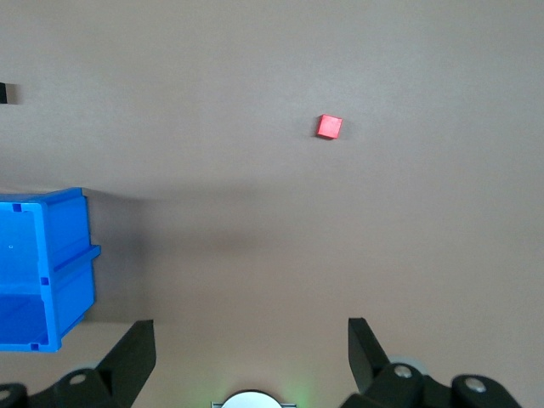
[request] Taking x to grow rightward, would the offset dx = x_object - x_centre for the blue bin at 48,254 be positive or negative?
[reply] Negative.
[request] Is it true that the blue bin at 48,254 is anywhere but the left half of the image?
[reply] No.
